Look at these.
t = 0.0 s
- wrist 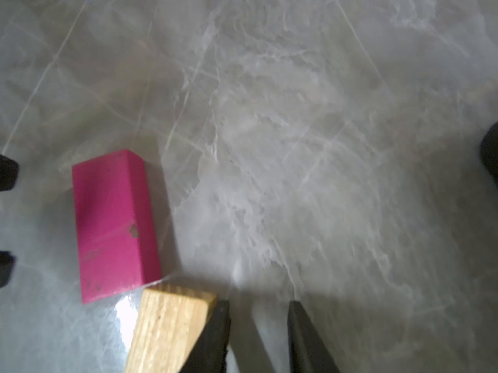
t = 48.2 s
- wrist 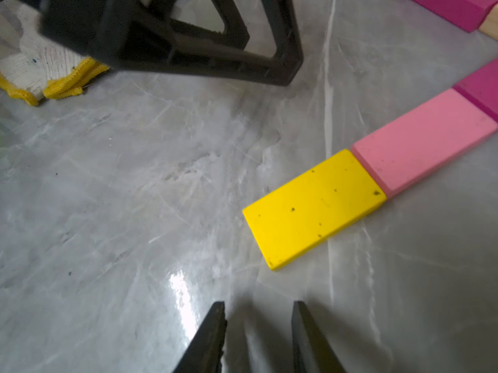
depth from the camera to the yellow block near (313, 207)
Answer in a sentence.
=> The yellow block near (313, 207) sits about 3.9 in away.
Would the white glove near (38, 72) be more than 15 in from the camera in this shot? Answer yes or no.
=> No
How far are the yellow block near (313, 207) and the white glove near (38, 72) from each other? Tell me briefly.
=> About 9.8 in.
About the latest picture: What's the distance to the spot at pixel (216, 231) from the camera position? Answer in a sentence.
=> The spot at pixel (216, 231) sits about 4.8 in away.
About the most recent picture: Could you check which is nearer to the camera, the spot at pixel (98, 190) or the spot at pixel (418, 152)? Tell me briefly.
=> The spot at pixel (418, 152).
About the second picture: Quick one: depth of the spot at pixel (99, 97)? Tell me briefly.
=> Around 7.3 in.
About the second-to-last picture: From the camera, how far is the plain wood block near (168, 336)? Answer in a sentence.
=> The camera is 3.5 in from the plain wood block near (168, 336).
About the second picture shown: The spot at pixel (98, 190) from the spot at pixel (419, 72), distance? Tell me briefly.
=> ~8.6 in
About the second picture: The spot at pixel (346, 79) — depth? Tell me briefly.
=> Around 5.7 in.
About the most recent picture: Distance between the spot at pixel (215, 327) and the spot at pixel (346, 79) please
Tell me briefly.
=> approx 6.0 in
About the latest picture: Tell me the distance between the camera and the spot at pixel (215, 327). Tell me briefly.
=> Looks like 3.0 in.
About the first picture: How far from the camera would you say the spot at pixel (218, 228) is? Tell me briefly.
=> Somewhere near 4.3 in.
